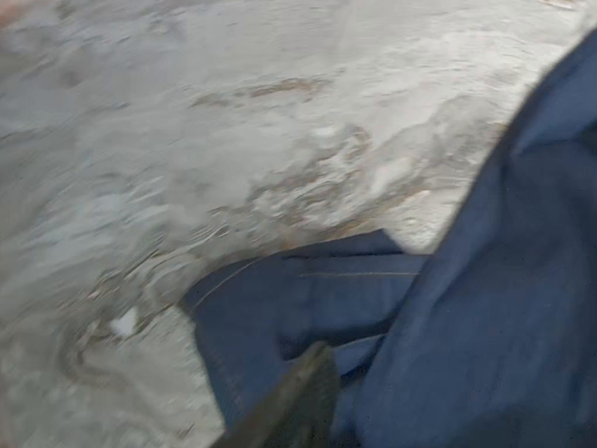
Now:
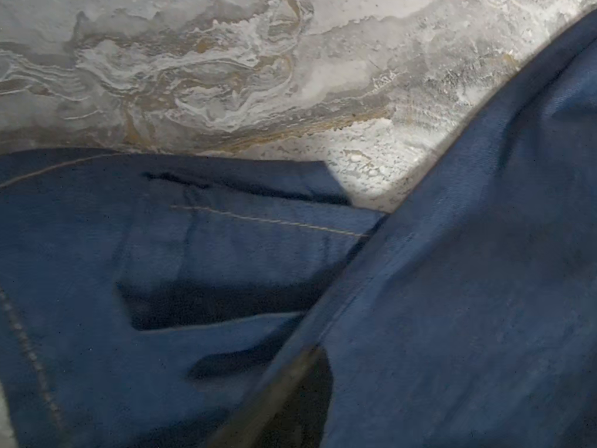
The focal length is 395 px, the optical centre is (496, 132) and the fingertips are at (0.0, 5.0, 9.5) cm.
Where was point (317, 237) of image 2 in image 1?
[387, 280]
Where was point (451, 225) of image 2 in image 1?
[472, 254]
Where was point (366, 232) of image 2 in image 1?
[419, 271]
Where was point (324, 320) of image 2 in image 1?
[396, 337]
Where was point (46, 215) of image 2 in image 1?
[236, 301]
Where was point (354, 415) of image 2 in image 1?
[424, 404]
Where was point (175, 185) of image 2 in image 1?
[299, 260]
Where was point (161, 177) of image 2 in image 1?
[290, 257]
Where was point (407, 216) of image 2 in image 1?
[442, 254]
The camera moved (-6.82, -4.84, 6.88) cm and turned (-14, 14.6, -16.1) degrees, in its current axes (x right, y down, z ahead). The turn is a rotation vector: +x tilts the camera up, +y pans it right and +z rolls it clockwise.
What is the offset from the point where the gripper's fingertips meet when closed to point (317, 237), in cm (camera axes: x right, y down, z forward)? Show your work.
In image 1: (387, 280)
Lens distortion: small
Corrected for the turn = (387, 280) rotated by (14, -14.6, 16.1) degrees = (251, 137)
Parallax in y = 137 - 237 = -100 px
Pixels from centre = 137 - 132 = 5 px
Depth = (focal length * move down - pixels from centre * move ahead) / parallax = (395 * (-4.84) - 5 * 6.88) / (-100) = (-1911.8 - 34.4) / (-100) = -1946.2 / (-100) = 19.5 cm
Right of the camera ≈ -8.8 cm
Down from the camera ≈ 4.8 cm
From the fingertips = (right, down, depth) - fingertips = (-8.8, 4.8, 19.5) - (0.0, 5.0, 9.5) = (-8.8, -0.2, 10.0) cm
Between the fingers? no
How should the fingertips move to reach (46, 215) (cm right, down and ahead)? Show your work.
In image 1: (236, 301)
Lens distortion: small, but non-square pixels can throw off triangulation
Depth by eye ≈ 16.5 cm
Right of the camera ≈ -18.9 cm
Down from the camera ≈ 3.2 cm
From the fingertips = (right, down, depth) - fingertips = (-18.9, 3.2, 16.5) - (0.0, 5.0, 9.5) = (-18.9, -1.8, 7.0) cm
Between the fingers? no
